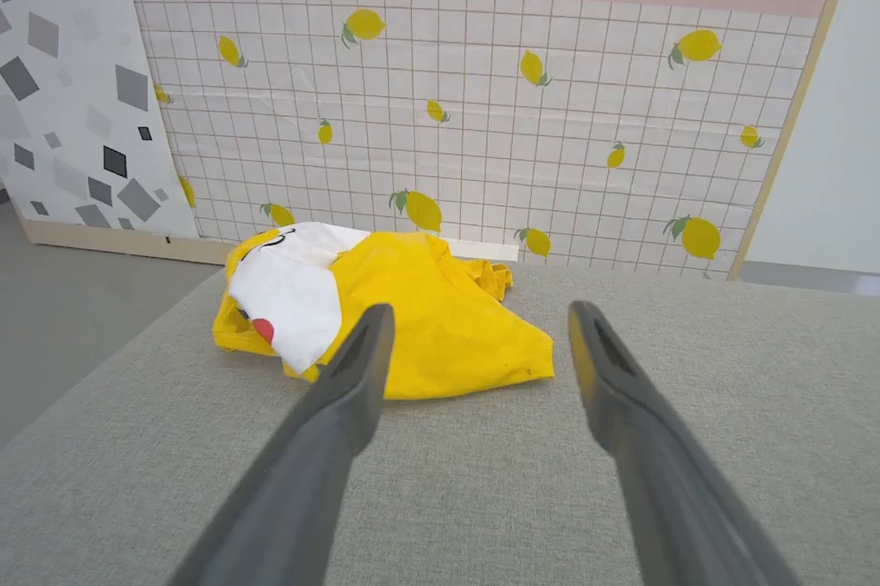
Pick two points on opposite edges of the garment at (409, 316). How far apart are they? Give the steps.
Actual size ≈ 22.9 cm
Opposite edges: (227, 280), (551, 345)
Size in pixels = √((551 − 227)² + (345 − 280)²) = 330 px
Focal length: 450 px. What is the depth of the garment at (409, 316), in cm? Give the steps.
Distance = focal length × actual size / size in pixels = 450 × 22.9 / 330 = 31.2 cm
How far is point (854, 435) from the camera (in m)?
0.272
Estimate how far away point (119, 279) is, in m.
1.112
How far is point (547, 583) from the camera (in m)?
0.200
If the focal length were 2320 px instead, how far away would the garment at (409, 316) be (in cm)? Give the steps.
Distance = focal length × actual size / size in pixels = 2320 × 22.9 / 330 = 161.0 cm
